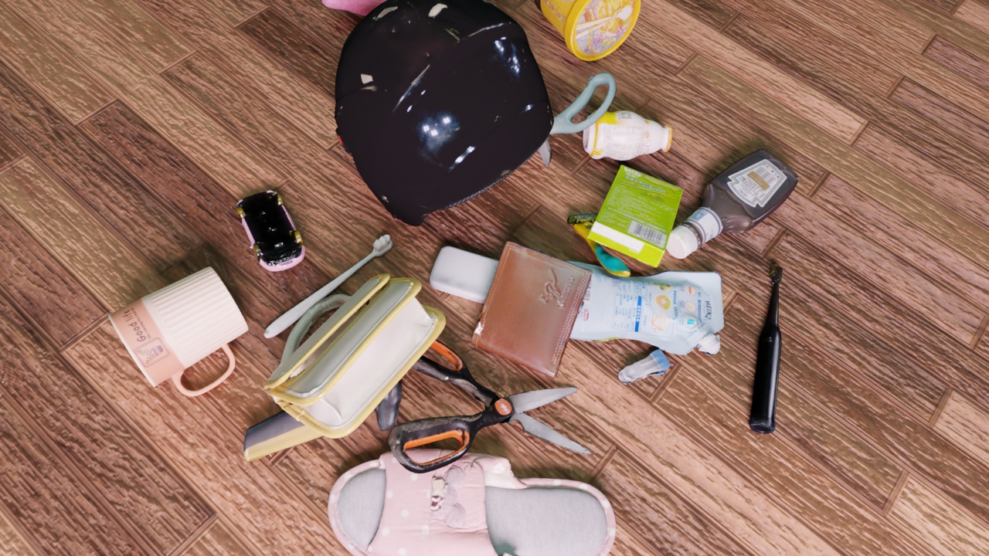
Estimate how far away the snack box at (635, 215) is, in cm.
84.0
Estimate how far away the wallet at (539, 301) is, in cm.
76.3
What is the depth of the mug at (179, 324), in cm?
72.2
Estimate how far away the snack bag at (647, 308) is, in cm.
80.0
